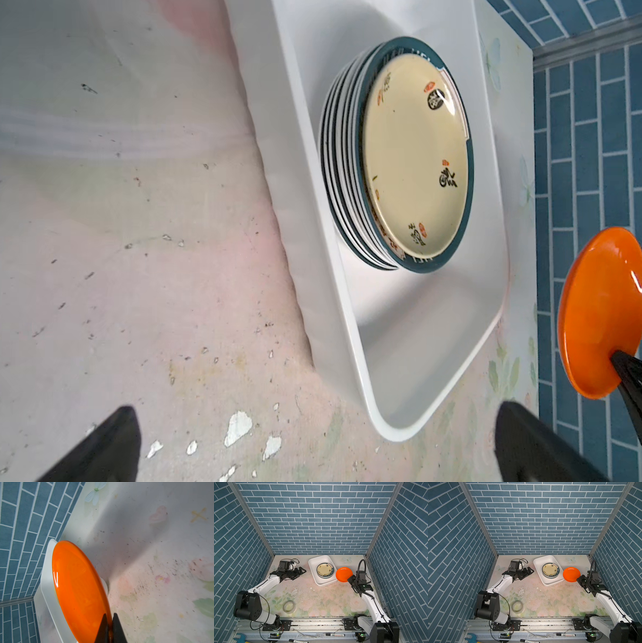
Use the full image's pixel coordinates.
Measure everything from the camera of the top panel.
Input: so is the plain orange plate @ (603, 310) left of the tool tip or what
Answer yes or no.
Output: no
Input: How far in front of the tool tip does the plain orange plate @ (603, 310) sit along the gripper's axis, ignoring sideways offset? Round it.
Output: 21 cm
